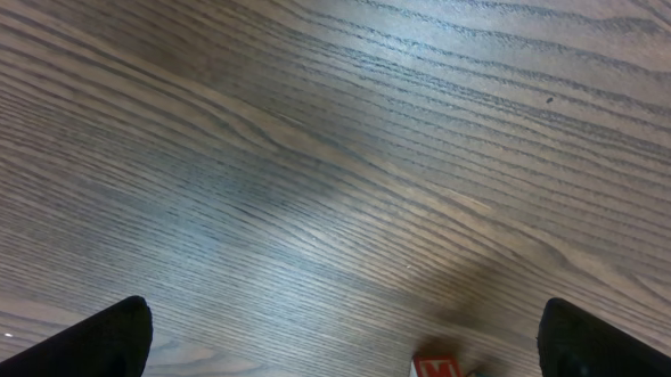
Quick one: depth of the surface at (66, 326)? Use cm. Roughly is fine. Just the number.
23
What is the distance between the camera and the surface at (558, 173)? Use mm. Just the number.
208
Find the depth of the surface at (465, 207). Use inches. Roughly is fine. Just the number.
8
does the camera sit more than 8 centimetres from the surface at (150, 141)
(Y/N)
Y
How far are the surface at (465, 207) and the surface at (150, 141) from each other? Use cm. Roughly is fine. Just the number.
17
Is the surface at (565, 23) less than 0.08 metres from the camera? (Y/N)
N
